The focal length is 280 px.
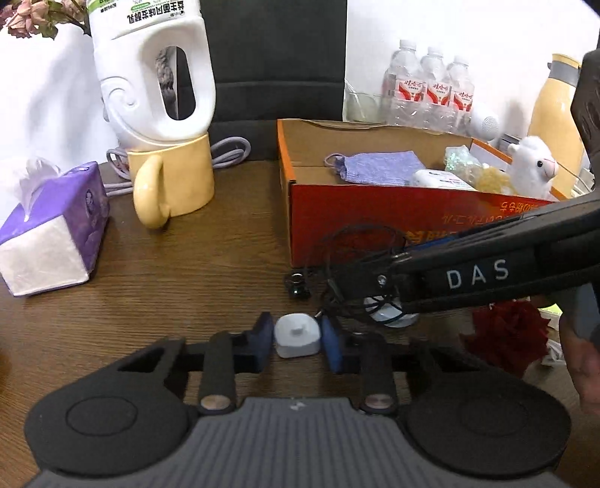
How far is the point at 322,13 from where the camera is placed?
0.293m

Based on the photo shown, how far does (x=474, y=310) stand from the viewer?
180 mm

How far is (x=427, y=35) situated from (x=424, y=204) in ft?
1.550

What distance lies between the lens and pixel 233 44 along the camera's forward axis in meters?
0.317

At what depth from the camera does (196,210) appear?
28.6cm

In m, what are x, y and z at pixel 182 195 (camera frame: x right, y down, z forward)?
(-0.120, -0.057, 0.267)

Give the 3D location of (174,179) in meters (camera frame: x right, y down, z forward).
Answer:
(-0.123, -0.071, 0.251)

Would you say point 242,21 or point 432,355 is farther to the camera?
point 242,21

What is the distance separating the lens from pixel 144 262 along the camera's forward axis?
0.216 m

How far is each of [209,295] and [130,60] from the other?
0.217 meters

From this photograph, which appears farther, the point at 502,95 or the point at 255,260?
the point at 502,95

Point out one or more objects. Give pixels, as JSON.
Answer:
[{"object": "white backdrop", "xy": [48, 93]}]

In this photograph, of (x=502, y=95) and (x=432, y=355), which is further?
(x=502, y=95)

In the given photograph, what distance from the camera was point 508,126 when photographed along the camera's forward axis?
50.6 cm

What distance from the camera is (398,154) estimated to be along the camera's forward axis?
38.0 cm

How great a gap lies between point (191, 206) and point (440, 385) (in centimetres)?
27.9

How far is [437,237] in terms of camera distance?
8.23 inches

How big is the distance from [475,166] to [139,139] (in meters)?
0.414
